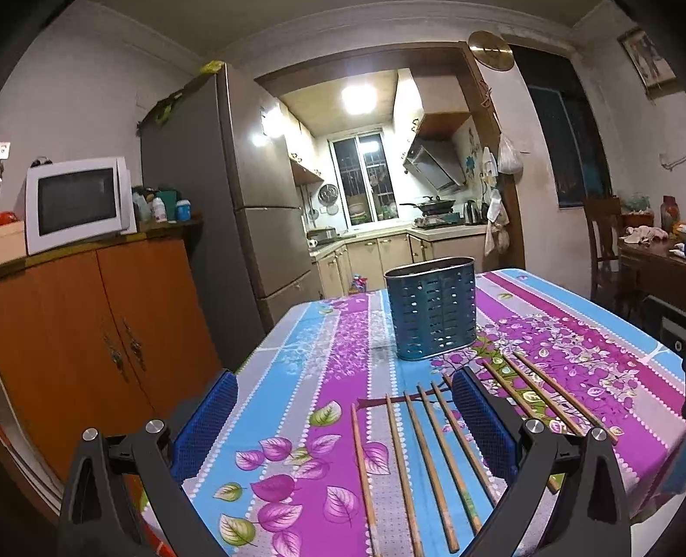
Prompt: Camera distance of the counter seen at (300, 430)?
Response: about 0.30 meters

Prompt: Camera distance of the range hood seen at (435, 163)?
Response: about 2.23 meters

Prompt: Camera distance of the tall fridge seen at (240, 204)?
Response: about 0.93 meters

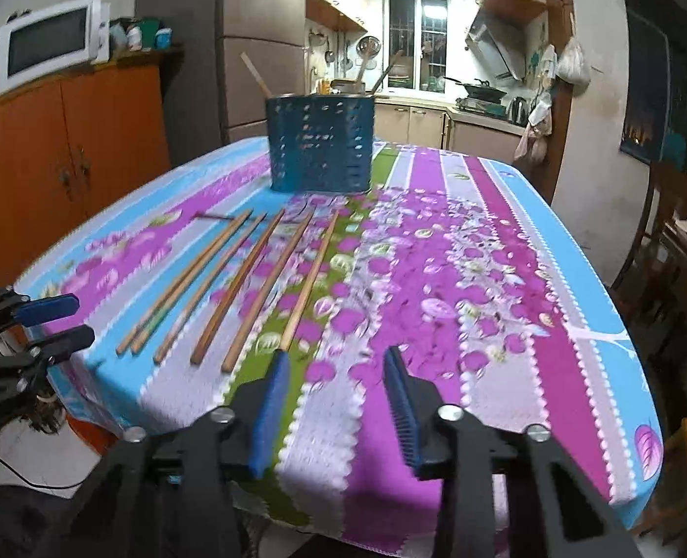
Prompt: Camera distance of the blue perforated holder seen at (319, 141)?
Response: about 0.37 meters

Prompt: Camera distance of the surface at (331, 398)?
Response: about 0.17 meters

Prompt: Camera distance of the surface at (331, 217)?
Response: about 0.35 meters

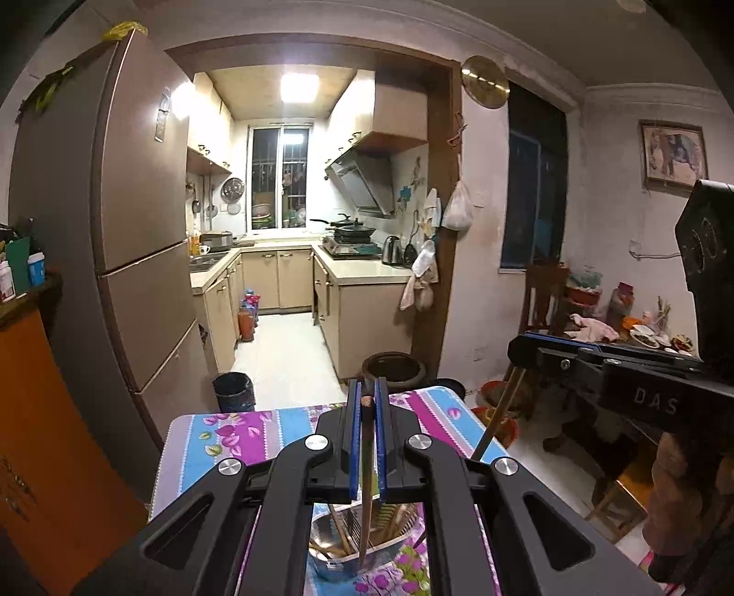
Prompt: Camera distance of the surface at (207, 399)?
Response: about 1.16 meters

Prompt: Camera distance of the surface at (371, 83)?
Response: about 1.31 meters

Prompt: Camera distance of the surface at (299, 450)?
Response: about 0.08 meters

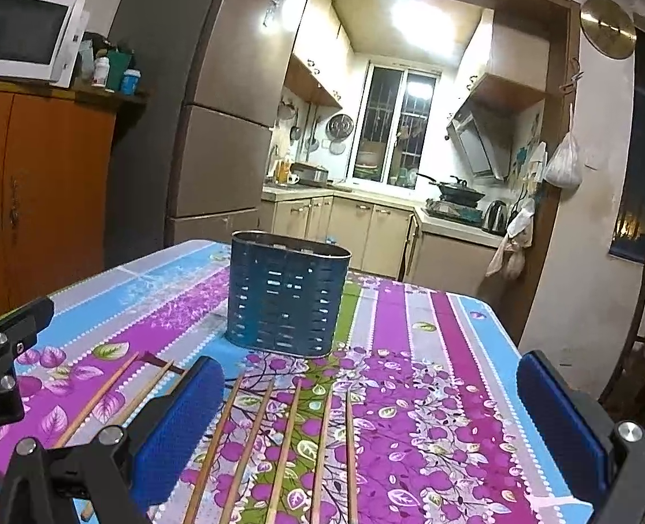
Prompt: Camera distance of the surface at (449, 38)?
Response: about 2.51 meters

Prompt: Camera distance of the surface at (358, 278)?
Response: about 0.84 meters

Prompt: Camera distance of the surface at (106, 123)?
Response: about 0.91 meters

